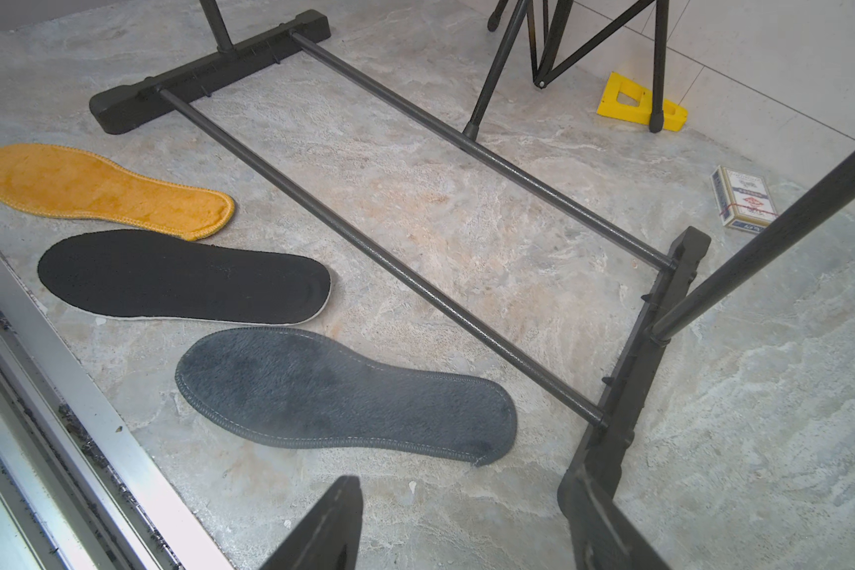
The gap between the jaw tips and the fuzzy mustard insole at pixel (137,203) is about 41 centimeters.
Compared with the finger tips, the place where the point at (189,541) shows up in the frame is lower.
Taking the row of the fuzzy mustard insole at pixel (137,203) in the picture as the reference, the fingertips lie below it.
